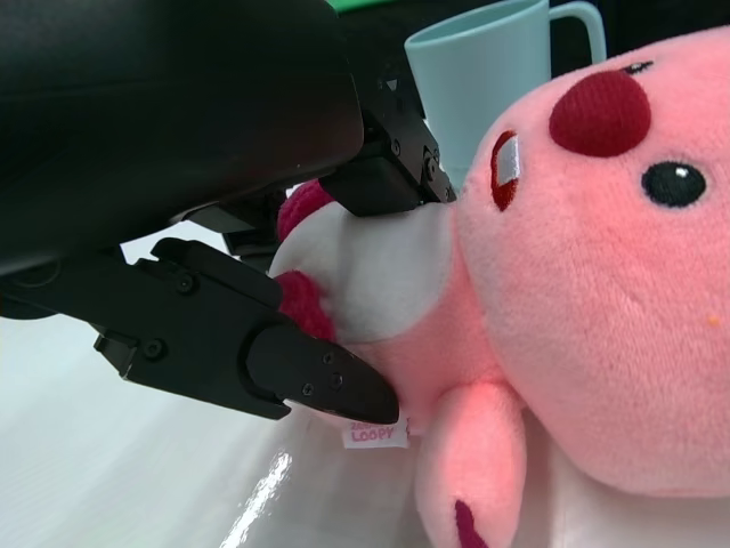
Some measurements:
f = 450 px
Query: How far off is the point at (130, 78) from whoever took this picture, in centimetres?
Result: About 5.7 centimetres
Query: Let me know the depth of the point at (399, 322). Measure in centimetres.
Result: About 11.9 centimetres
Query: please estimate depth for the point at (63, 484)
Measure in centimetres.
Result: About 19.5 centimetres
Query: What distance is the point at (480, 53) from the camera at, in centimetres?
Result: About 22.0 centimetres
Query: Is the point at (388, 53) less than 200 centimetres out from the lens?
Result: Yes
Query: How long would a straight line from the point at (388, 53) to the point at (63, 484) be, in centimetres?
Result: About 79.1 centimetres
